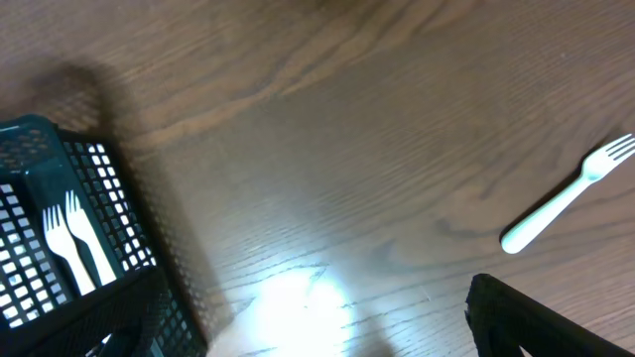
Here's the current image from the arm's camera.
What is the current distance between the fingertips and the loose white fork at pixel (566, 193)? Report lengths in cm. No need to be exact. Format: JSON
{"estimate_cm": 34}
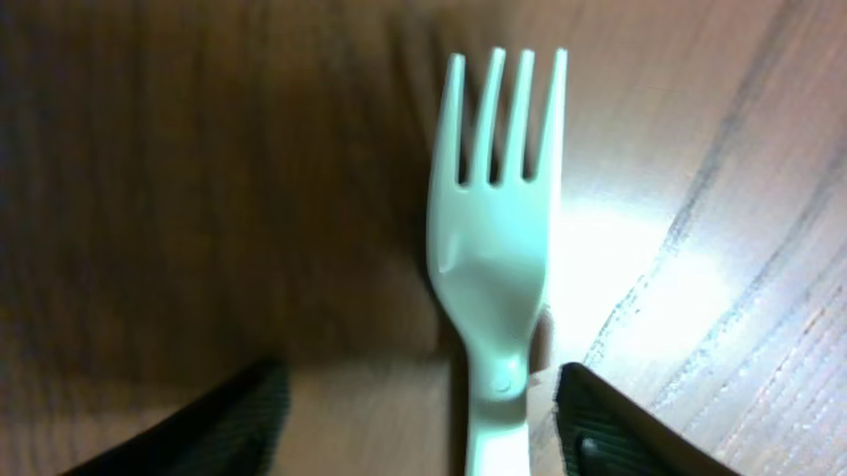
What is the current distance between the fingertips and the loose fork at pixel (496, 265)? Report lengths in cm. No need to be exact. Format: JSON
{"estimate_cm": 3}
